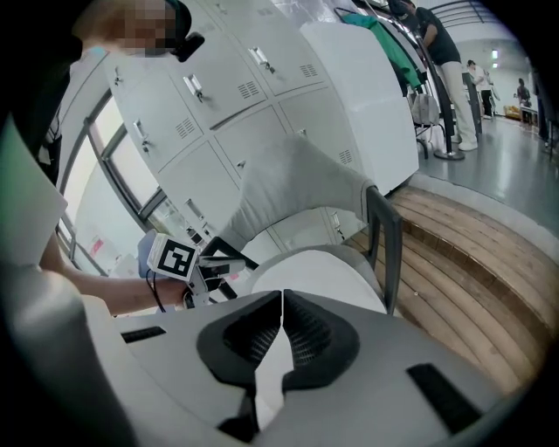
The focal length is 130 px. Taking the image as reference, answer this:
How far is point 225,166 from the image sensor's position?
0.492 m

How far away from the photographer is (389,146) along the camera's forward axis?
535 mm

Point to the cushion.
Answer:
(320, 271)

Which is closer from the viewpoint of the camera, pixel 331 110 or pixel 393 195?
pixel 331 110

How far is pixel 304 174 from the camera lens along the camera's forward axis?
1.307 feet

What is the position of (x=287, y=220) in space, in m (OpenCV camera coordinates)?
(0.027, -0.025, 0.666)

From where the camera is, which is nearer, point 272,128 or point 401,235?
point 401,235

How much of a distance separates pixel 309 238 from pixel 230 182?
1.681ft

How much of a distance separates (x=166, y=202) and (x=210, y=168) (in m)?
1.106

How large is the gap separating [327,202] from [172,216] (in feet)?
5.139

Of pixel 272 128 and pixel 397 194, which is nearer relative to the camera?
pixel 272 128

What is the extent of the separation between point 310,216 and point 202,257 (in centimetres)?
55.1

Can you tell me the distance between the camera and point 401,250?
0.501 ft

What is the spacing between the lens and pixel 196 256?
0.209m

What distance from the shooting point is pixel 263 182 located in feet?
1.540

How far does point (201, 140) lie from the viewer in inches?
16.67

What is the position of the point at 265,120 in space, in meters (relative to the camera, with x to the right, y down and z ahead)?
(-0.069, -0.423, 0.446)

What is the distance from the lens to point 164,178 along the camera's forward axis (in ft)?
1.445
